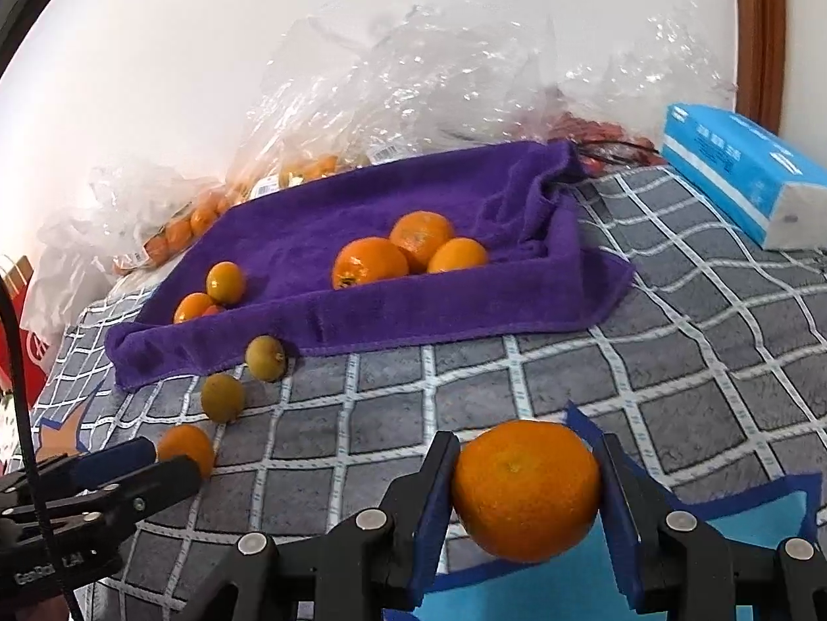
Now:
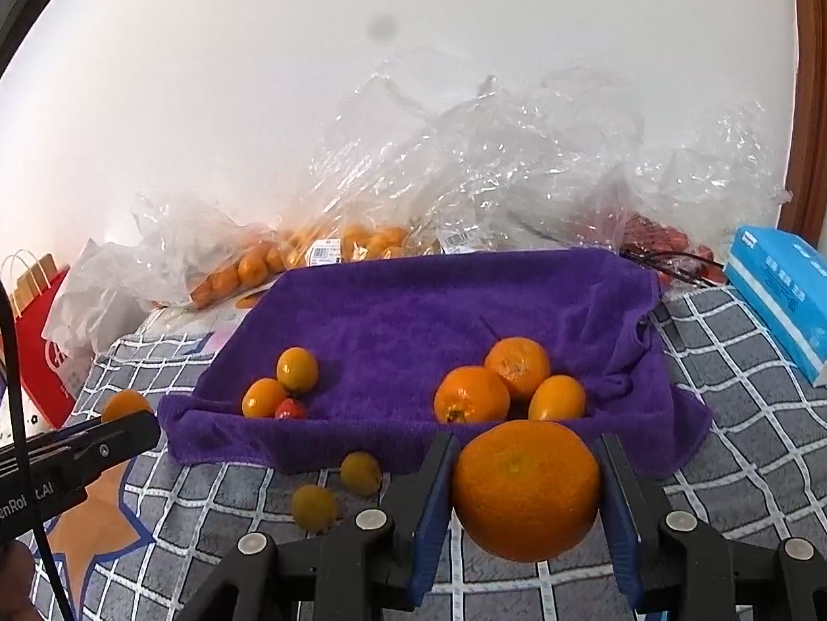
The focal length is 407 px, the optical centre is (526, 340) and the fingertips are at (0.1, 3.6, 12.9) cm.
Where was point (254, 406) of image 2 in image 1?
[182, 319]
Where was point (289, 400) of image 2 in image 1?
[213, 306]
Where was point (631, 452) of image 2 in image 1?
[531, 301]
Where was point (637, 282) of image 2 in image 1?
[549, 153]
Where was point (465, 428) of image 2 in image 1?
[357, 291]
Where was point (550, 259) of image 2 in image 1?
[473, 156]
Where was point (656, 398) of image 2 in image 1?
[560, 245]
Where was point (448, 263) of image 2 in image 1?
[374, 173]
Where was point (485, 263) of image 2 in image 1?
[411, 169]
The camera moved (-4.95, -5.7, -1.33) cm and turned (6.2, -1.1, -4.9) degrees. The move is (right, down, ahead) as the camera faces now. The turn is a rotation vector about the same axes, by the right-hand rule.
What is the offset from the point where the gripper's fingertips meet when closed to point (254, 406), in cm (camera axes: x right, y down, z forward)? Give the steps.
In image 1: (182, 319)
Lens distortion: too large to triangulate
Depth ≈ 22.6 cm
Right of the camera ≈ -18.3 cm
Down from the camera ≈ 4.4 cm
From the fingertips = (right, down, depth) - fingertips = (-18.3, 4.4, 22.6) - (0.1, 3.6, 12.9) = (-18.4, 0.8, 9.7) cm
Between the fingers? no
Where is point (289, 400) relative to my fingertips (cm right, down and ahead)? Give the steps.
In image 1: (213, 306)
Lens distortion: too large to triangulate
Depth ≈ 23.4 cm
Right of the camera ≈ -15.7 cm
Down from the camera ≈ 3.9 cm
From the fingertips = (right, down, depth) - fingertips = (-15.7, 3.9, 23.4) - (0.1, 3.6, 12.9) = (-15.8, 0.3, 10.5) cm
Between the fingers? no
